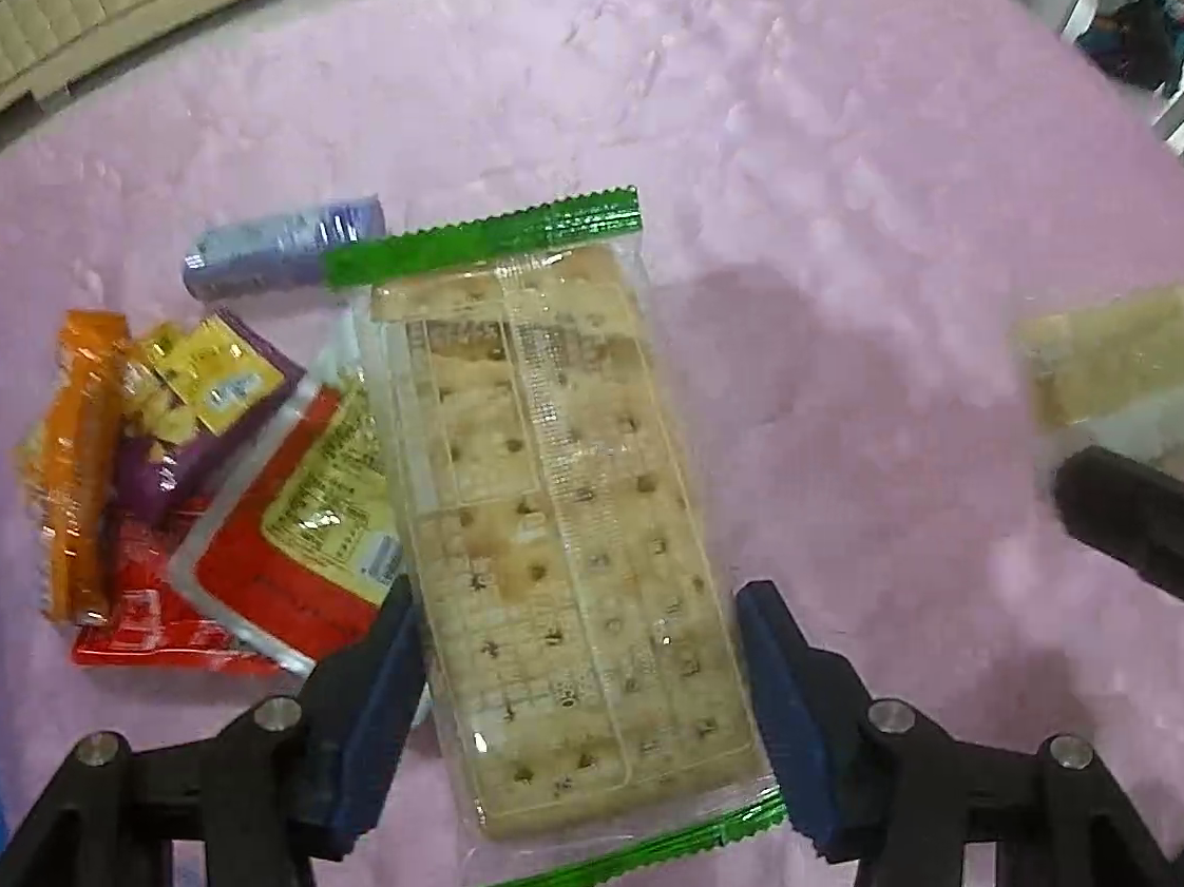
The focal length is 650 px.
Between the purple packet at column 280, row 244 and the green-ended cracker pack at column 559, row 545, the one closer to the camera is the green-ended cracker pack.
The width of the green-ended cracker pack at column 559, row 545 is 47 mm.
